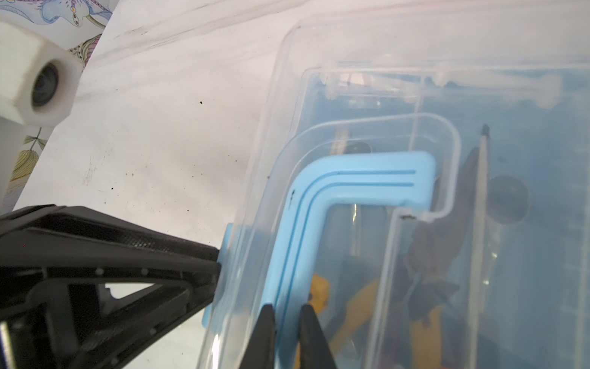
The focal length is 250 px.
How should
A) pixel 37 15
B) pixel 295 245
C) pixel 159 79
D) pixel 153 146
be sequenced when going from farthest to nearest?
pixel 37 15 > pixel 159 79 > pixel 153 146 > pixel 295 245

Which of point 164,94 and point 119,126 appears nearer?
point 164,94

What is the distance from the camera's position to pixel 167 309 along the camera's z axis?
0.111 metres

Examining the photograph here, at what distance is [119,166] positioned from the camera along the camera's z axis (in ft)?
1.134

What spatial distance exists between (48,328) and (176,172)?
0.228 metres

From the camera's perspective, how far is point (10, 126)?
0.099m

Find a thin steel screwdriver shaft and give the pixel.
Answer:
[481, 218]

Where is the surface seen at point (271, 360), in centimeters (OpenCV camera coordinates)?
(-0.7, 4.6, 7.2)

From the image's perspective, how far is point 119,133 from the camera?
14.19 inches

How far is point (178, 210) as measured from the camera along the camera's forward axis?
0.289 meters

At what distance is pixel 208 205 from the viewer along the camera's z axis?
274 mm

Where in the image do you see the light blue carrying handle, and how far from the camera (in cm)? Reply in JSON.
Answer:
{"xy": [363, 174], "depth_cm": 10.0}

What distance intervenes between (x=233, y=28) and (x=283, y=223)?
30.3cm

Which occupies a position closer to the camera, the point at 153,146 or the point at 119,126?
the point at 153,146

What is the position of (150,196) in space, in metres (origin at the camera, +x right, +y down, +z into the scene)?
(-0.182, 0.014, 0.310)

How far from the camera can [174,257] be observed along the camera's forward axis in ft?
0.366

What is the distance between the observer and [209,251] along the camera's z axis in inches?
5.49

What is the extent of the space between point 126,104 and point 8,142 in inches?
12.22

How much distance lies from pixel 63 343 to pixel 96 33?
23.57 inches
